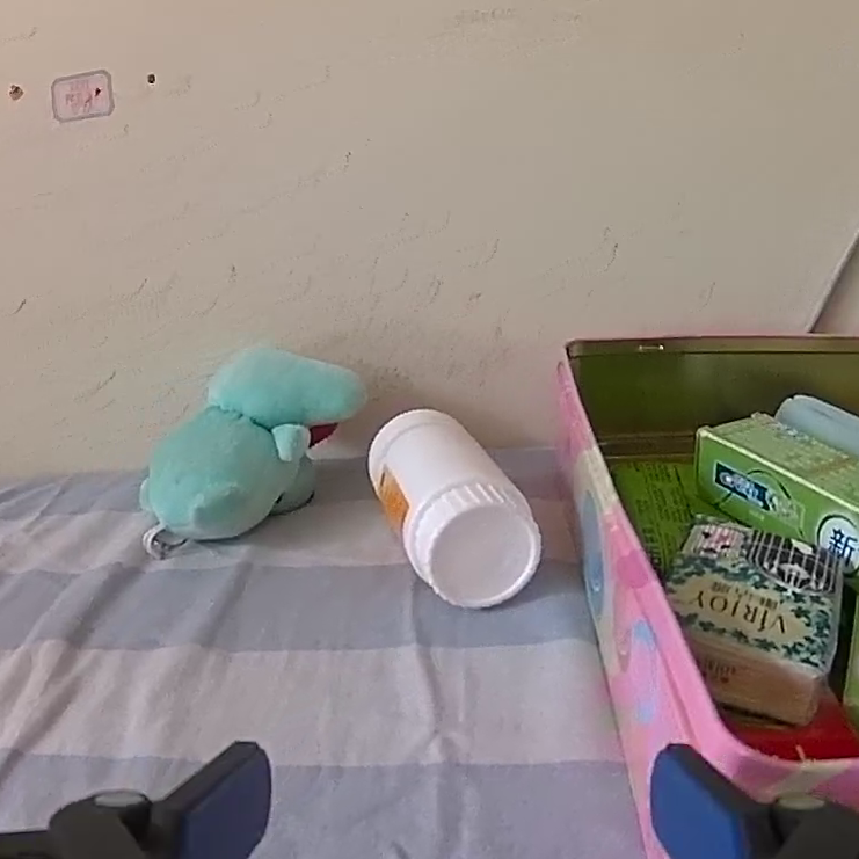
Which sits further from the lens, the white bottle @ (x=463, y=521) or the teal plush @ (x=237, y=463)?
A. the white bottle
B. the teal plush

B

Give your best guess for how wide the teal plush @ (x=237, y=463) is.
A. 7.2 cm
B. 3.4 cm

A

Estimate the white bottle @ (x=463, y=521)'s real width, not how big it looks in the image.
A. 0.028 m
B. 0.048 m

B

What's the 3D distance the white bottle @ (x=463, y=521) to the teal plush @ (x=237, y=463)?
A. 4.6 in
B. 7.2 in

A

